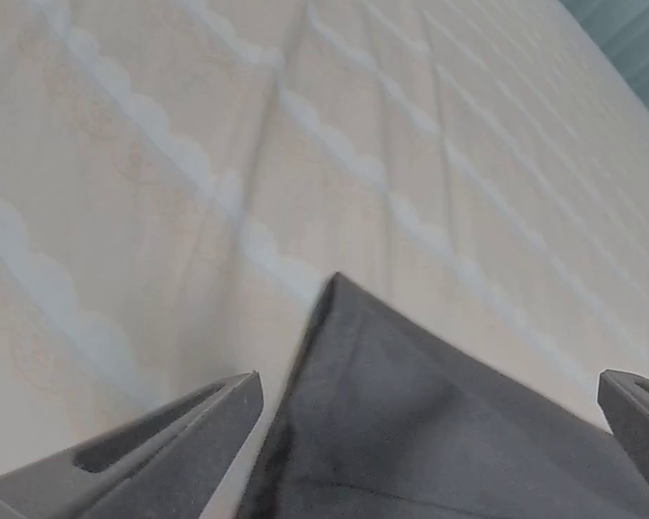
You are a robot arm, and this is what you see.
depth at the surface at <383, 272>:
18.5 centimeters
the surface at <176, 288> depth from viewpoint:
14.2 centimeters
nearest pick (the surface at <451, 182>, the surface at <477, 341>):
The surface at <477, 341>
